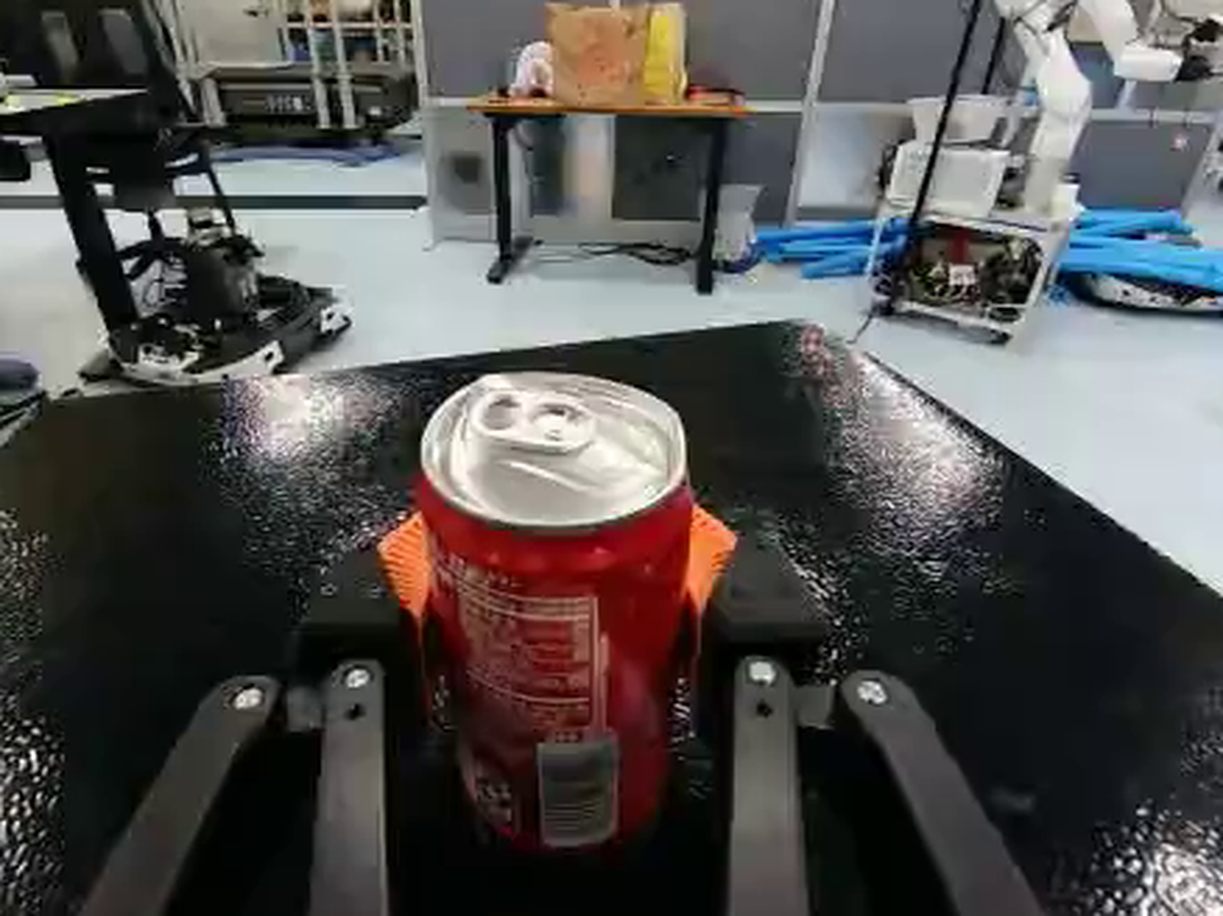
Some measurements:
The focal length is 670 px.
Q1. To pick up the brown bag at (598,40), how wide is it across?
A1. Best guess: 0.299m.

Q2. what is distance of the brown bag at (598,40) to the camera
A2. Around 2.201m.

